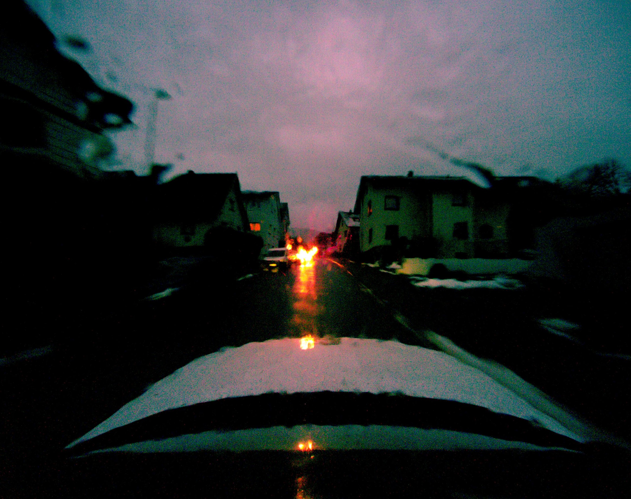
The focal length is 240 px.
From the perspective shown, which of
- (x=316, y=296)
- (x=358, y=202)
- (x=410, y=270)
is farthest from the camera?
(x=358, y=202)

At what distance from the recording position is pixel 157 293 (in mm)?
4816

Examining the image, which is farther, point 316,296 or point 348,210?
point 348,210

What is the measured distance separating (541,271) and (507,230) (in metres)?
14.7

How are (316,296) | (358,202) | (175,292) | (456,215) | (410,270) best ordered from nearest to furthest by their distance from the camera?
1. (175,292)
2. (316,296)
3. (410,270)
4. (456,215)
5. (358,202)

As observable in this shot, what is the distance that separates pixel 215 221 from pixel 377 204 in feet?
46.7

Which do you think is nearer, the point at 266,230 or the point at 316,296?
the point at 316,296

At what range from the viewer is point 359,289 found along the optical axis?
8856mm

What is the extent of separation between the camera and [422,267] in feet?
42.9

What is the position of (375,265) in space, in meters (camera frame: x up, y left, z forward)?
(-1.42, -4.51, 19.14)

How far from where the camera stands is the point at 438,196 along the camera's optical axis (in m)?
20.4

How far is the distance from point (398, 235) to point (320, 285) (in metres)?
14.1

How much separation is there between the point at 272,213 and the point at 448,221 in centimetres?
2297

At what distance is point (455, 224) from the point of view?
22918 mm

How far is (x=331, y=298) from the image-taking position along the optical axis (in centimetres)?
751

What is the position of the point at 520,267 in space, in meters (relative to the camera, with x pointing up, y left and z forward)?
(-1.10, -11.57, 13.65)

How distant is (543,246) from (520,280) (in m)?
1.84

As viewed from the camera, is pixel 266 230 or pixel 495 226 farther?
pixel 266 230

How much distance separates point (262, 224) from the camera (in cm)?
3121

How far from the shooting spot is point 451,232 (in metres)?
20.2

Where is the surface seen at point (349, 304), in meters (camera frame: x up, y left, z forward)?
(-1.55, -0.81, 6.54)

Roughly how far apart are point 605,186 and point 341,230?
53342 mm

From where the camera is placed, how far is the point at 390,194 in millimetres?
22168
